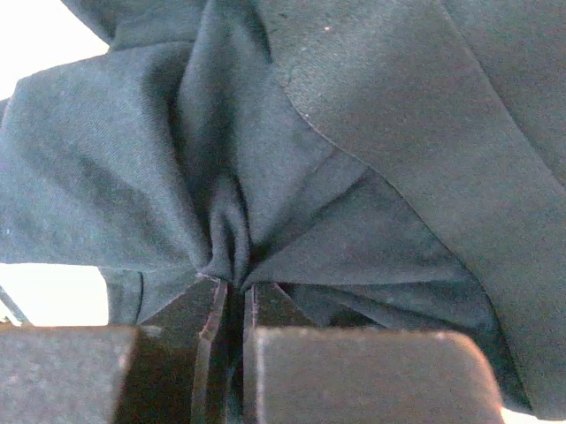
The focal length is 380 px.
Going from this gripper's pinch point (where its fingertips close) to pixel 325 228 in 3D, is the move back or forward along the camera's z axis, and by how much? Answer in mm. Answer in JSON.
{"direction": "back", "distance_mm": 29}

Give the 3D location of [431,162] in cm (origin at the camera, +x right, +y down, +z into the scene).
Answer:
(4.4, -1.5, 11.6)

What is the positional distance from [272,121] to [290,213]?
0.029 m

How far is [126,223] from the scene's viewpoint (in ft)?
0.379

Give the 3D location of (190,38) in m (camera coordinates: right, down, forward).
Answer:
(-0.030, -0.056, 0.120)

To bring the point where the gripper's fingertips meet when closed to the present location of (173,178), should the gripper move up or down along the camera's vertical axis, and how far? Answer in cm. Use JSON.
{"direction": "up", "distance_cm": 2.9}

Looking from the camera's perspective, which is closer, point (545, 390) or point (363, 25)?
point (363, 25)

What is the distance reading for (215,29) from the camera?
11.1cm

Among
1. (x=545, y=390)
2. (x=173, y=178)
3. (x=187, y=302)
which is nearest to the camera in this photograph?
(x=187, y=302)

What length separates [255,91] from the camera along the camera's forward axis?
0.382 feet

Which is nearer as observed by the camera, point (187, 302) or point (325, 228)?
point (187, 302)

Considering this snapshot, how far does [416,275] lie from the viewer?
0.396 ft

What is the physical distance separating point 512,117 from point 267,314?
0.303 ft

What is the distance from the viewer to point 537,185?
4.61 inches

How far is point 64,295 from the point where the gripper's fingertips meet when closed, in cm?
9.6

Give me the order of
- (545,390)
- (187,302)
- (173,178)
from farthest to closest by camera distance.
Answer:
1. (545,390)
2. (173,178)
3. (187,302)

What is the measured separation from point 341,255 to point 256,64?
0.064 meters

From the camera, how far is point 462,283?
0.126 metres

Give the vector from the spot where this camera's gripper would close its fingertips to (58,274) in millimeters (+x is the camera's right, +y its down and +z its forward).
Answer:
(-90, 11, 24)

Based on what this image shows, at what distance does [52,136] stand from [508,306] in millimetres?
157

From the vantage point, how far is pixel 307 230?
0.120 meters

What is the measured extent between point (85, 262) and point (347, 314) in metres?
0.090

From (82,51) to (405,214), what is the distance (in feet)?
0.429

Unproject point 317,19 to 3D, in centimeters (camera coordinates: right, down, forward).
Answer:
(1.0, -5.6, 11.1)

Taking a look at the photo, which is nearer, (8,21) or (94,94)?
(94,94)

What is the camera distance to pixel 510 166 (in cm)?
11.5

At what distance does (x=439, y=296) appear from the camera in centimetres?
12.5
